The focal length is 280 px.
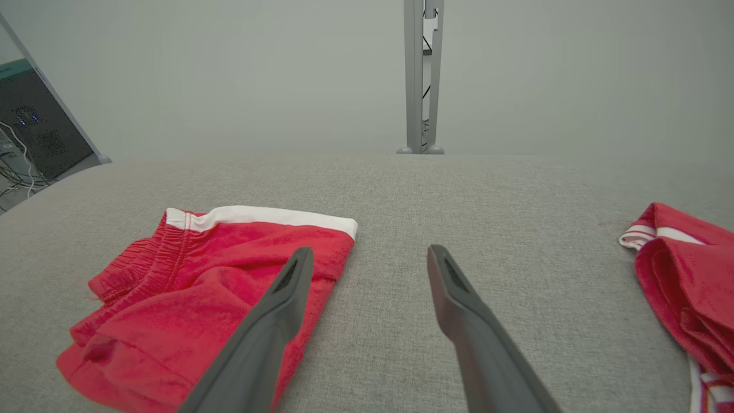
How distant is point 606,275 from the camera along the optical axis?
19.8 centimetres

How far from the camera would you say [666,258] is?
178 millimetres

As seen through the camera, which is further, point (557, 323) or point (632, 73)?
point (632, 73)

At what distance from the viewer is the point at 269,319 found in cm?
7.4

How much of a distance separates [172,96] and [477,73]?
705mm

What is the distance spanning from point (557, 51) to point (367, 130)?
0.386m

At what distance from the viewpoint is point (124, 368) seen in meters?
0.138

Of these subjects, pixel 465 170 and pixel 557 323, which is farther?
pixel 465 170

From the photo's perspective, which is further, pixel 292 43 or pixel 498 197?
pixel 292 43

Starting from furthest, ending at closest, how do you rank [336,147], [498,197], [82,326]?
1. [336,147]
2. [498,197]
3. [82,326]

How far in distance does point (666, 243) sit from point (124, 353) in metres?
0.328

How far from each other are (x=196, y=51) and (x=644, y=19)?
0.833 meters

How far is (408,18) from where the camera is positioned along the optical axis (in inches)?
19.80

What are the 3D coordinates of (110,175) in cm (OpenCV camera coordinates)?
(-42.8, -4.7, 46.2)

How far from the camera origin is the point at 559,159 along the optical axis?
0.352m

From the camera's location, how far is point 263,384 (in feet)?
0.212

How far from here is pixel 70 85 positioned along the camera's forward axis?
69.5cm

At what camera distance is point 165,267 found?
20.3cm

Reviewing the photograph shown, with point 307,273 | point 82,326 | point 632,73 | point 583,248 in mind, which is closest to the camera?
point 307,273

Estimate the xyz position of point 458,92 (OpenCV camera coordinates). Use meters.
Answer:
(0.191, -0.227, 0.569)

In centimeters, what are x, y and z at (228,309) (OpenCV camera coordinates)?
(-7.7, 6.0, 15.7)

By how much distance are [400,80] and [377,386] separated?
550 millimetres

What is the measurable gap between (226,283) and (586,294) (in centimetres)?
24.0
